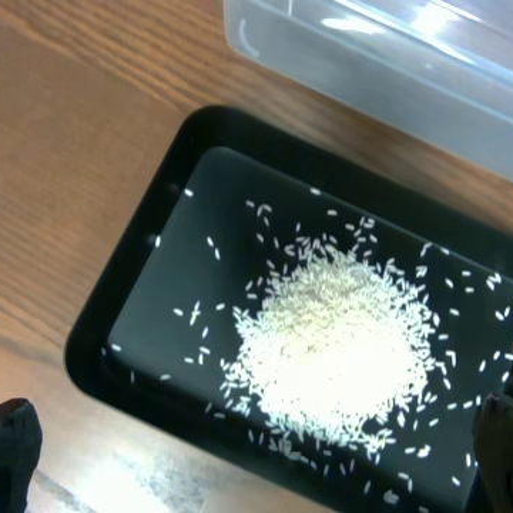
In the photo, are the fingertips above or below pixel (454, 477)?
Above

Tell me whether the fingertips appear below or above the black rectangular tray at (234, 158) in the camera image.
Below

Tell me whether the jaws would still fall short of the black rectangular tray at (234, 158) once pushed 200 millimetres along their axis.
Yes

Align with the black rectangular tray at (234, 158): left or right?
Left

